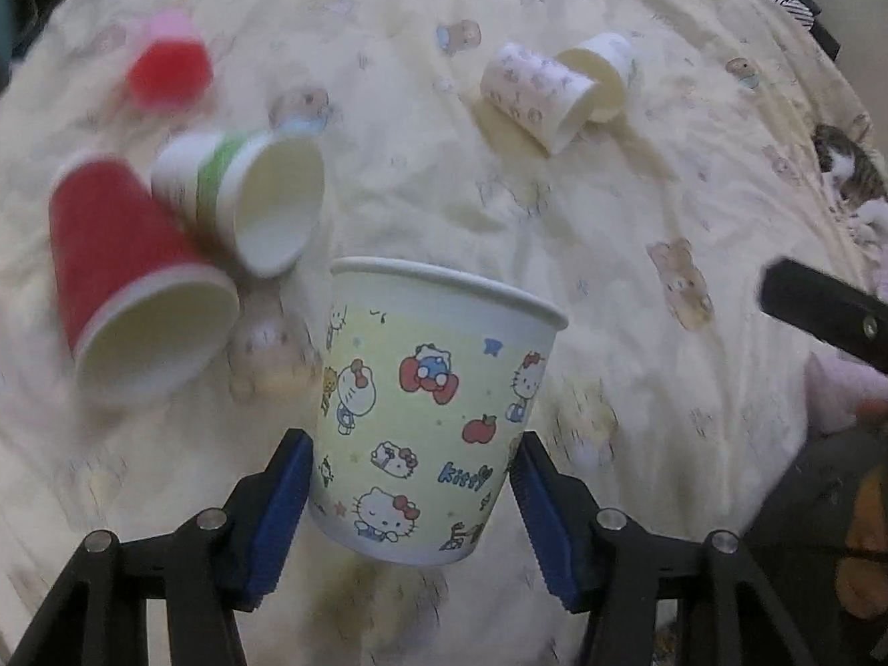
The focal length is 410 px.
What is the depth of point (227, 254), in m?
0.174
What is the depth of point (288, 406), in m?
0.191
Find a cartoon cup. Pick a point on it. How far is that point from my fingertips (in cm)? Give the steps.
Where the fingertips would meet: at (408, 441), depth ≈ 13.1 cm
Cartoon cup: at (434, 356), depth ≈ 8.9 cm
Ahead = object depth − fingertip depth = 8.9 − 13.1 = -4.2 cm
Right of the fingertips ≈ 0.6 cm
Down from the fingertips ≈ -3.0 cm
Total distance = √(ahead² + right² + down²) = √((-4.2)² + 0.6² + (-3.0)²) = 5.2 cm
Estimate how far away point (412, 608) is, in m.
0.163
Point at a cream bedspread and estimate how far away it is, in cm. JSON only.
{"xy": [672, 399], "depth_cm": 21.9}
